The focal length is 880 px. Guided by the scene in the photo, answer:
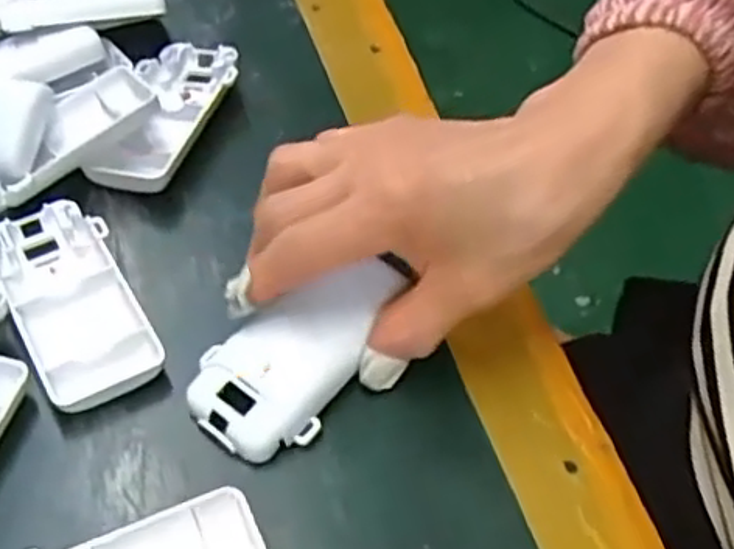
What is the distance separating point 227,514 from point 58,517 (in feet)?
0.202

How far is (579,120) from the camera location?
1.011ft

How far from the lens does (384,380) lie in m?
0.327

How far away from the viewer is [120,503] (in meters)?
0.295

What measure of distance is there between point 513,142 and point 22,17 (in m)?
0.252

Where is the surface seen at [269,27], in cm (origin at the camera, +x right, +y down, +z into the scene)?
(-5.3, -13.3, 47.2)

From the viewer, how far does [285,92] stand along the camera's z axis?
433mm

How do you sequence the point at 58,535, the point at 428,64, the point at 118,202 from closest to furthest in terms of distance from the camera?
the point at 58,535 → the point at 118,202 → the point at 428,64

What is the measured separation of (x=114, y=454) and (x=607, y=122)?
206 millimetres

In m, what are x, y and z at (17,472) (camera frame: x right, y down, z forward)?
(-0.126, 0.072, 0.302)

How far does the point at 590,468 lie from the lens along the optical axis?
12.61 inches

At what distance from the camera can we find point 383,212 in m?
0.290

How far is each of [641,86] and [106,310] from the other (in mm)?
208

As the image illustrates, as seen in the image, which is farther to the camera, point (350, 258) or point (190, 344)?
point (190, 344)

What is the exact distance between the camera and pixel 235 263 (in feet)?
1.183

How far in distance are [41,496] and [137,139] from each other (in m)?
0.166

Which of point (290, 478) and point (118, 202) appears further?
point (118, 202)

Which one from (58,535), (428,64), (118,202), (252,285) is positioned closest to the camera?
(58,535)

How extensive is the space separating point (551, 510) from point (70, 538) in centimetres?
16.4

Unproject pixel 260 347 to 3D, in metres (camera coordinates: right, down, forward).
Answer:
(-0.040, 0.027, 0.321)

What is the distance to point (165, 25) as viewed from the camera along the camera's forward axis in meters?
0.457

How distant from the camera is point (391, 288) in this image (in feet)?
1.094
